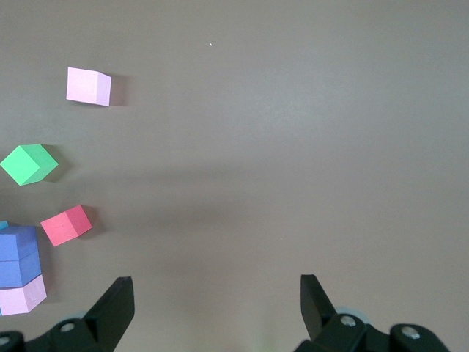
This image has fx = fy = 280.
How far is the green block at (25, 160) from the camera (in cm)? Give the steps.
Real size ≈ 8.3 cm
Opposite edges: (15, 149), (43, 179)
Size in pixels = √((43 - 15)² + (179 - 149)²) = 41 px
Depth = focal length · real size / size in pixels = 280 · 8.3 / 41 = 56.7 cm
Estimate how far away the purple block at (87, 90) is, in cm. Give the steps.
Real size ≈ 6.1 cm
Opposite edges: (86, 102), (91, 70)
Size in pixels = √((91 - 86)² + (102 - 70)²) = 32 px
Depth = focal length · real size / size in pixels = 280 · 6.1 / 32 = 53.4 cm
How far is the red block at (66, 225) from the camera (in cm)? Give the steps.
Real size ≈ 5.8 cm
Opposite edges: (61, 213), (72, 238)
Size in pixels = √((72 - 61)² + (238 - 213)²) = 27 px
Depth = focal length · real size / size in pixels = 280 · 5.8 / 27 = 60.1 cm
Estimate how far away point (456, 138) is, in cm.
61.4
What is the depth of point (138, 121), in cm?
62.1
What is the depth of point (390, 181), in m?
0.63
